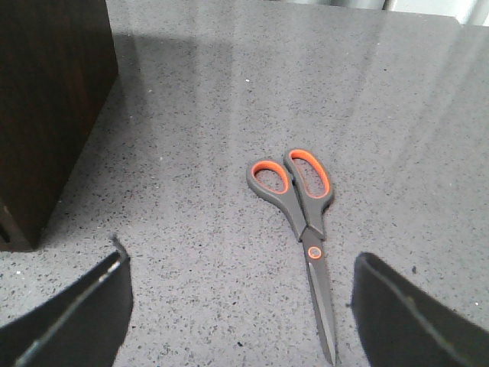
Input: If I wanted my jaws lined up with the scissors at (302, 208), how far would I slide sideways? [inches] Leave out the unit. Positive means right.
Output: 2.0
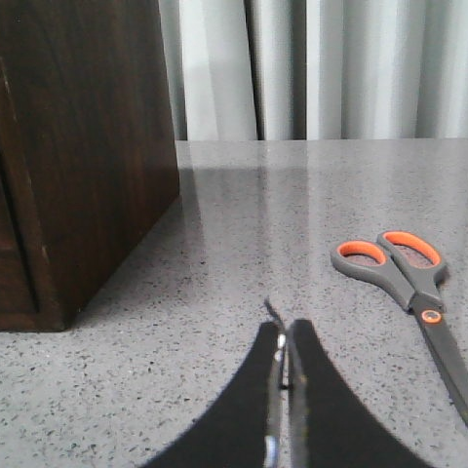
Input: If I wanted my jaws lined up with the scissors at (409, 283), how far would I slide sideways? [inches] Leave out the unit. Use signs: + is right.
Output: 3.2
